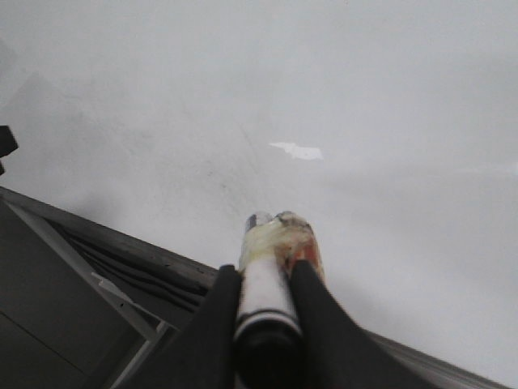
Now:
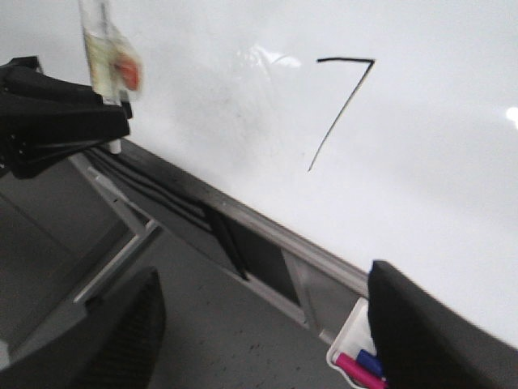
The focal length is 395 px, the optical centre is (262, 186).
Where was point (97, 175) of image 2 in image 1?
[100, 280]
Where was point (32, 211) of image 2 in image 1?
[36, 328]
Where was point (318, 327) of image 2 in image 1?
out of view
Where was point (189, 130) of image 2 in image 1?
[177, 210]
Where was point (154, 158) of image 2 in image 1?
[145, 246]
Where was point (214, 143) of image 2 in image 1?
[202, 219]
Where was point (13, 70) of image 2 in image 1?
moved
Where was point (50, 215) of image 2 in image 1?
[55, 331]
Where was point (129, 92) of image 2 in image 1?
moved
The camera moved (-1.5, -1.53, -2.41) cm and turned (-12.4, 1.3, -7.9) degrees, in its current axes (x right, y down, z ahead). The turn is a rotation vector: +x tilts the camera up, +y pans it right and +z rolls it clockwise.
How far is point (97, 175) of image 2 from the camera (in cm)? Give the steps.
Same point in image 1: (100, 280)
Lens distortion: small
With the camera's turn undone = (100, 280) rotated by (12.4, -1.3, 7.9) degrees = (88, 170)
Parallax in x = 88 - 97 = -9 px, too small to triangulate
Depth: about 111.3 cm
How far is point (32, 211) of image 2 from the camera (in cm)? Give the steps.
Same point in image 1: (36, 328)
Lens distortion: small
With the camera's turn undone = (36, 328) rotated by (12.4, -1.3, 7.9) degrees = (23, 207)
Parallax in x = 23 - 32 = -9 px, too small to triangulate
Depth: about 115.1 cm
